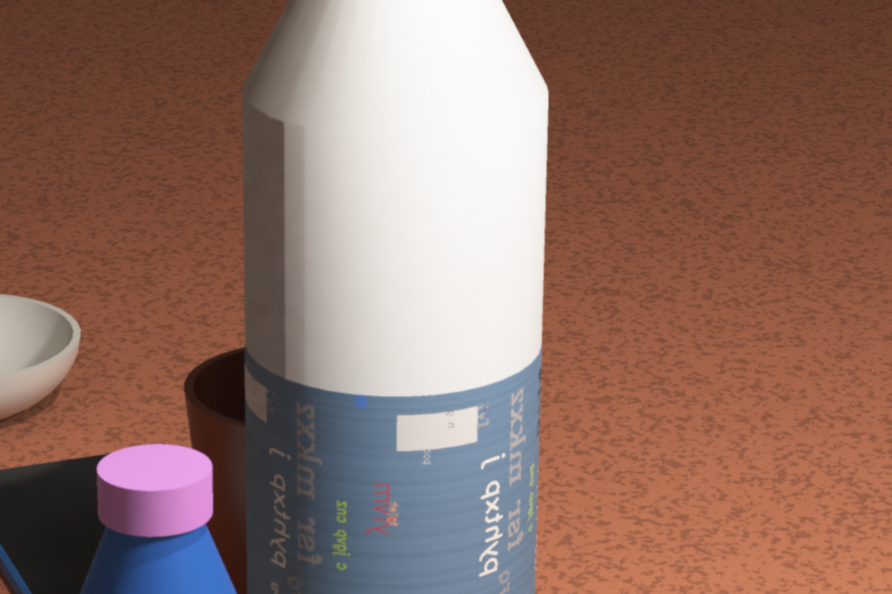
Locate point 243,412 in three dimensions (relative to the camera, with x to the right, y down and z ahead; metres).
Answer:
(-0.068, 0.039, 0.996)

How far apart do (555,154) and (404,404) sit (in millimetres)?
727

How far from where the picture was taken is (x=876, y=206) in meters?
1.478

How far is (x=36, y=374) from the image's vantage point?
118.0cm

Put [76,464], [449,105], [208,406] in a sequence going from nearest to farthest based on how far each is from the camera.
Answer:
1. [449,105]
2. [208,406]
3. [76,464]

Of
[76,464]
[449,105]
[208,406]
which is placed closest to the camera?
[449,105]

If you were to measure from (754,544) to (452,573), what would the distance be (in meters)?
0.274

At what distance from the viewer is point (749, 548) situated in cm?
110.3

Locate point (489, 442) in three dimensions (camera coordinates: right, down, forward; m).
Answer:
(0.012, 0.042, 0.850)

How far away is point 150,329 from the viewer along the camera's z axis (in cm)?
130.5

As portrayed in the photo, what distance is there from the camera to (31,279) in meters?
1.362

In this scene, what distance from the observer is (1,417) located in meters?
1.190

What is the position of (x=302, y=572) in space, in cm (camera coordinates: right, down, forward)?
(-4.2, 8.1, 86.2)

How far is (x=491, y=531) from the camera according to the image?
86.1 centimetres

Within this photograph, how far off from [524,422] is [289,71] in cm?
12.7

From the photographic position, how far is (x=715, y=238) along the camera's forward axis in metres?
1.430

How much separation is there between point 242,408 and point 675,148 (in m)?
0.611

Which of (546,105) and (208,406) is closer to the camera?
(546,105)

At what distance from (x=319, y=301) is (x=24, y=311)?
1.462 ft

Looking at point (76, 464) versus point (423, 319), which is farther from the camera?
point (76, 464)

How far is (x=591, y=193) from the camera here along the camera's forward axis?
1.491 metres

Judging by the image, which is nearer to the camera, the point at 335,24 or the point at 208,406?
the point at 335,24

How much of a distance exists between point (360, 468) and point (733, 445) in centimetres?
37.9
